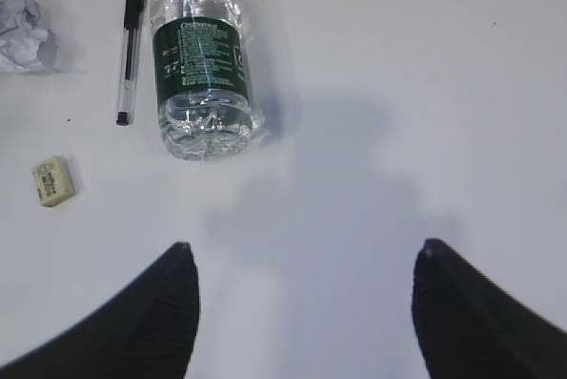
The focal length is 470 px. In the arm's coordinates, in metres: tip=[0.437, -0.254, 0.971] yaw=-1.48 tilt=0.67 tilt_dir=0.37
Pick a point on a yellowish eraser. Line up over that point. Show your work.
Yellowish eraser: pixel (51, 174)
Going straight down, the gripper lands at: (359, 256)
Gap right in the picture ≈ -0.224 m
Gap up in the picture ≈ 0.062 m
Picture right, in the arm's axes = (cos(yaw), sin(yaw)) = (cos(-1.48), sin(-1.48)) = (0.091, -0.996)
Picture up, in the arm's axes = (-sin(yaw), cos(yaw)) = (0.996, 0.091)
Move = gap right × picture right + gap up × picture up = -0.224 × (0.091, -0.996) + 0.062 × (0.996, 0.091) = (0.041, 0.229) m
Target = tip + move = (0.437, -0.254) + (0.041, 0.229) = (0.478, -0.025) m
Length of the move = √(0.041² + 0.229²) = 0.233 m
Lined up before the move (within 0.02 m)? 0.233 ≥ 0.02, so no
